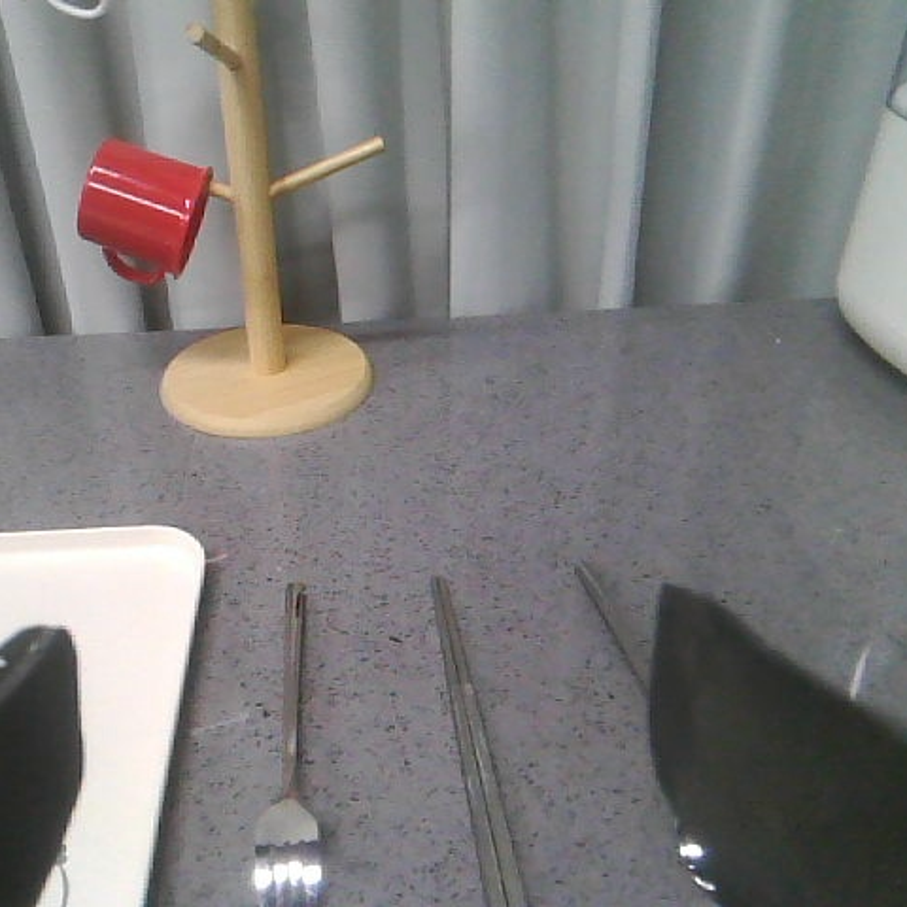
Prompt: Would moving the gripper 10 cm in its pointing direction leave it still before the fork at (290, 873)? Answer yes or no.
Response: Yes.

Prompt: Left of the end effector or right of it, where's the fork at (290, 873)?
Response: left

